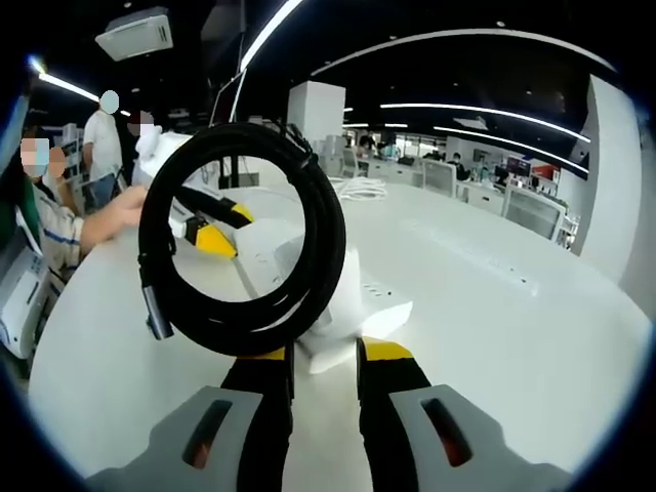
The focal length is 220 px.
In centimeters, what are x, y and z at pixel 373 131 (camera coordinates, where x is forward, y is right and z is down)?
(513.2, 123.7, -294.3)

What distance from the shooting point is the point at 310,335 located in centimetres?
12.0

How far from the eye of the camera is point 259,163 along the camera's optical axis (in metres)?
1.93

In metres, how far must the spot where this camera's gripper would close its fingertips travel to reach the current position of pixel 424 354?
0.07

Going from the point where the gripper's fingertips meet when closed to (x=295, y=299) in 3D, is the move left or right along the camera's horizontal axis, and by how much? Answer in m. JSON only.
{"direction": "left", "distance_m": 0.024}

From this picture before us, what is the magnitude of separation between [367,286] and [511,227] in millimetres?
690

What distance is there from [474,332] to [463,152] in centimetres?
584.6

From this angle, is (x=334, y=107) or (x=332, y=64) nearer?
(x=332, y=64)

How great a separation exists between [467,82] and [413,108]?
1935mm

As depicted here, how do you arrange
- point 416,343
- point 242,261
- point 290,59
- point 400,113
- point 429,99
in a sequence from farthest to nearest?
point 400,113 → point 429,99 → point 290,59 → point 242,261 → point 416,343

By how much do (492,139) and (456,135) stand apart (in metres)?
1.01

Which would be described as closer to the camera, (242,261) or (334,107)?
(242,261)

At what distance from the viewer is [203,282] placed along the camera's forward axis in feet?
0.63

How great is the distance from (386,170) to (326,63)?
2.66 metres

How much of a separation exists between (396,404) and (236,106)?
809 mm

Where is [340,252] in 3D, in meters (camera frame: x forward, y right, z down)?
(0.082, 0.005, 0.004)

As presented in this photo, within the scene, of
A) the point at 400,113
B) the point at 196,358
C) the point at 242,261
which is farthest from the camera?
the point at 400,113

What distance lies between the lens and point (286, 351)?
0.286 feet

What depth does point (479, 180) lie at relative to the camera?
2518 millimetres

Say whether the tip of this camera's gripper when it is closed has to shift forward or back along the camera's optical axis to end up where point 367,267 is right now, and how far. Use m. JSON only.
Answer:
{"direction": "forward", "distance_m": 0.119}

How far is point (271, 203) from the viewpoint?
0.46m

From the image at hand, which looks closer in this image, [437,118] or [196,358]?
[196,358]

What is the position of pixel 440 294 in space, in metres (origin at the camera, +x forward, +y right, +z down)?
(0.202, 0.120, 0.055)

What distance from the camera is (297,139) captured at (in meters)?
0.08

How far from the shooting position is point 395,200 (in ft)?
1.94

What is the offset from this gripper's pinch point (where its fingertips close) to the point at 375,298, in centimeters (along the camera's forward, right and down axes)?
(1.6, 2.2, -1.6)

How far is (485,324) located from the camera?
0.516 ft
